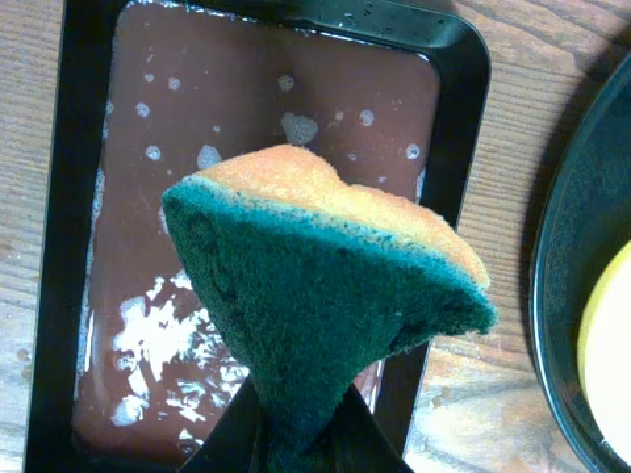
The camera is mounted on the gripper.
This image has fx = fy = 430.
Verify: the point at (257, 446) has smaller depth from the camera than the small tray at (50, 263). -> Yes
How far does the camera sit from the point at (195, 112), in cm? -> Roughly 21.7 centimetres
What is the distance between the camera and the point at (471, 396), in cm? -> Roughly 27.0 centimetres
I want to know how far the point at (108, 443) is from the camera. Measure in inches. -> Roughly 9.4 inches
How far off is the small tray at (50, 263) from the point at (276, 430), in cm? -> Roughly 16.2 centimetres
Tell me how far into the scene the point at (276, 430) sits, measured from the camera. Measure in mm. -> Roughly 78 millimetres
